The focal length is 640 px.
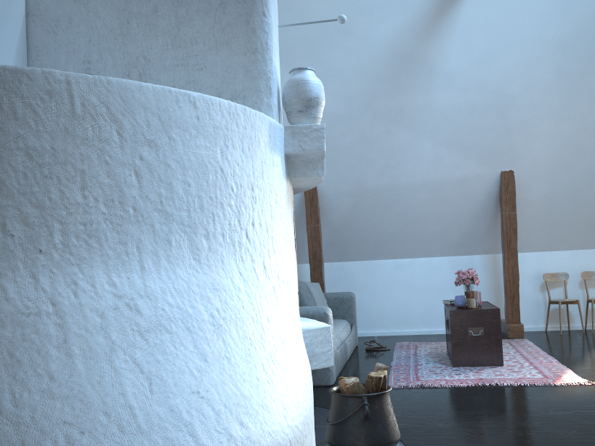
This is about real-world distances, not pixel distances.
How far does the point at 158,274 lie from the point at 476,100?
5332 millimetres

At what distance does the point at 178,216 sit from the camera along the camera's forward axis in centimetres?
218

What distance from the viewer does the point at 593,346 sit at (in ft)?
20.6

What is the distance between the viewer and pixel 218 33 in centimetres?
296

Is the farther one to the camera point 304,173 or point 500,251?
point 500,251

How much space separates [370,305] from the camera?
810 cm

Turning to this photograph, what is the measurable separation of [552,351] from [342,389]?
3622 millimetres

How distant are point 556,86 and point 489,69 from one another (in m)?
0.70

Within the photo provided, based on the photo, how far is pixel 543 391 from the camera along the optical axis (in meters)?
4.39

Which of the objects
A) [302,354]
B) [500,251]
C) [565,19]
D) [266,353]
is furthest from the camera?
[500,251]

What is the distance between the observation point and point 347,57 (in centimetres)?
652

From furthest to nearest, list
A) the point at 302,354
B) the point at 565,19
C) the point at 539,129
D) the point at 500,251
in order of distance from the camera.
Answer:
the point at 500,251, the point at 539,129, the point at 565,19, the point at 302,354

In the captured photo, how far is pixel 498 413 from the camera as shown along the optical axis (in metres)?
3.86

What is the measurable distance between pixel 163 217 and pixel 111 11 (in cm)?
141

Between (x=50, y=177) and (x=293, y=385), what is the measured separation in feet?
3.63

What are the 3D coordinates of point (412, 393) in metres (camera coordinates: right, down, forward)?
(0.82, 1.21, 4.56)

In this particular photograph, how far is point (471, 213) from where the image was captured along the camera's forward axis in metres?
7.54

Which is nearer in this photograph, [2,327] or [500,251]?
[2,327]

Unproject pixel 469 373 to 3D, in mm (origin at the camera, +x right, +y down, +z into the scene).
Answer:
(1394, 1221, 5191)

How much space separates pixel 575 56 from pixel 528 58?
44 centimetres

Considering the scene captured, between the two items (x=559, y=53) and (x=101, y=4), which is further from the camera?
(x=559, y=53)

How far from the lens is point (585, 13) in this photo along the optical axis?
19.8 feet

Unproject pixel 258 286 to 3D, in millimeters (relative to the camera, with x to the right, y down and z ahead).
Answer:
(-145, 240, 2429)
